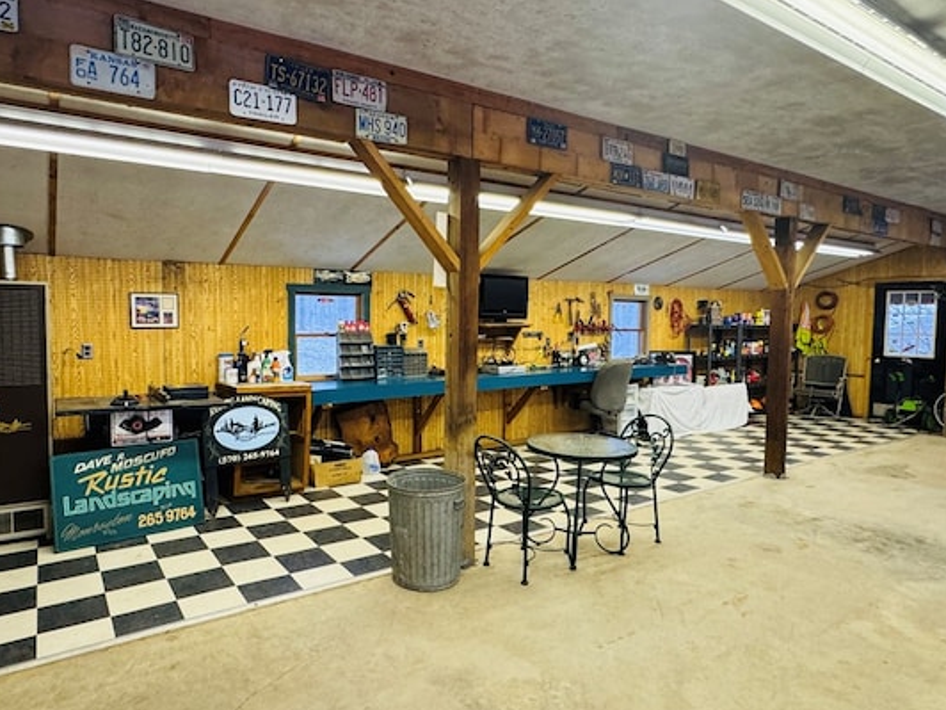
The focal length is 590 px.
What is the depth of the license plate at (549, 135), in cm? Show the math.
Edges: (525, 130), (568, 138)
Real span ≈ 26.7 cm
Apparent span = √((568 - 525)² + (138 - 130)²) = 44 px
Depth = focal length · real span / apparent span = 590 · 26.7 / 44 = 358.0 cm
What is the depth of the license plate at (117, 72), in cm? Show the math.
Edges: (69, 64), (156, 81)
Real span ≈ 35.1 cm
Apparent span = √((156 - 69)² + (81 - 64)²) = 89 px
Depth = focal length · real span / apparent span = 590 · 35.1 / 89 = 232.7 cm
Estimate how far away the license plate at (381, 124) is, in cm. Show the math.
Edges: (354, 124), (408, 130)
Real span ≈ 27.5 cm
Apparent span = √((408 - 354)² + (130 - 124)²) = 54 px
Depth = focal length · real span / apparent span = 590 · 27.5 / 54 = 300.5 cm
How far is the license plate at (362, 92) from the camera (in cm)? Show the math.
Edges: (331, 86), (387, 100)
Real span ≈ 28.8 cm
Apparent span = √((387 - 331)² + (100 - 86)²) = 58 px
Depth = focal length · real span / apparent span = 590 · 28.8 / 58 = 293.0 cm
